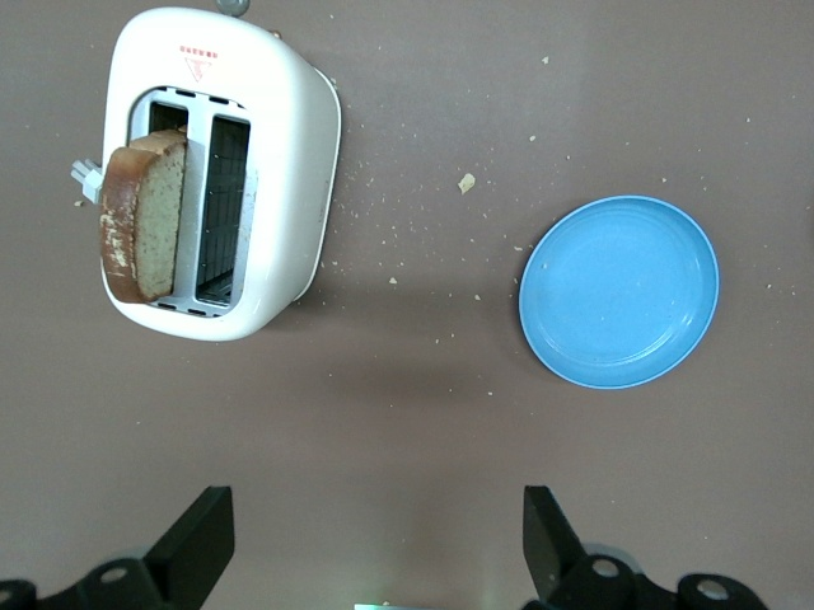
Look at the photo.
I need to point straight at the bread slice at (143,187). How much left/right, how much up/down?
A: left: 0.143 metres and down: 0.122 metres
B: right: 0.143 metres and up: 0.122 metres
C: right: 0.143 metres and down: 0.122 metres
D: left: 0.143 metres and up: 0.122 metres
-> D
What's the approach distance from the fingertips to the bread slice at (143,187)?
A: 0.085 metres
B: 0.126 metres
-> B
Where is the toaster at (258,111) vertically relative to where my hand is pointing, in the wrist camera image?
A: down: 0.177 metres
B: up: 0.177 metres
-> B
